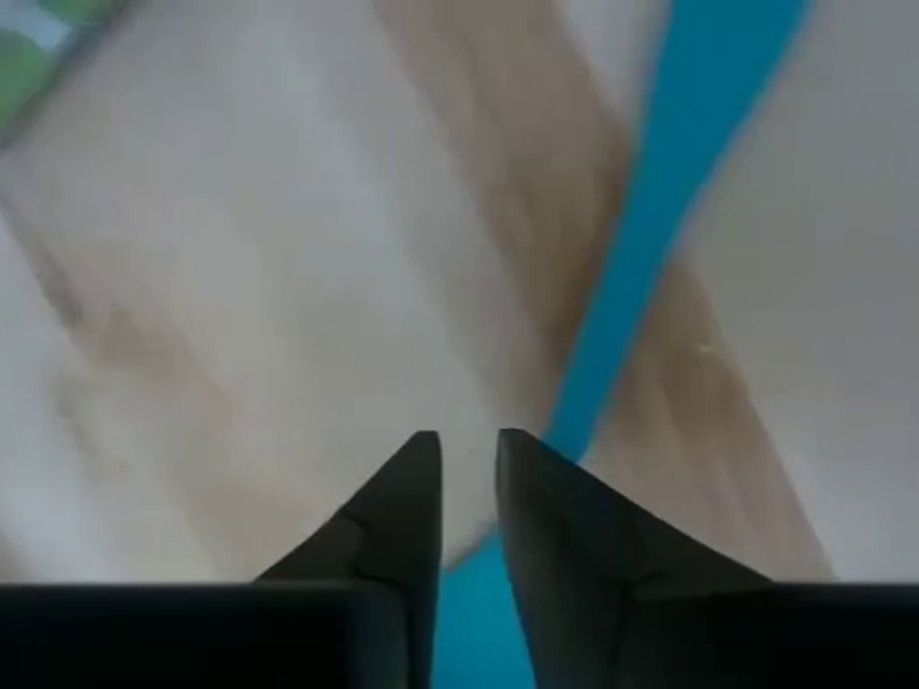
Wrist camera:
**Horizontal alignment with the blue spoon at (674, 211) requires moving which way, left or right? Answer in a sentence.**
The blue spoon at (674, 211) is positioned to the gripper's right.

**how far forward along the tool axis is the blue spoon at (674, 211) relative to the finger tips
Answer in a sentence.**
The along-axis distance from the fingertips to the blue spoon at (674, 211) works out to 0.9 cm.

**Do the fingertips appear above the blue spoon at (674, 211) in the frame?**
No.

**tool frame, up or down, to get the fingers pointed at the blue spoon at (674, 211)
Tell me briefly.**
You'd move up.

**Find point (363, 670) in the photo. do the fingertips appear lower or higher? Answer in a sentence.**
In the photo, the fingertips appear higher than point (363, 670).

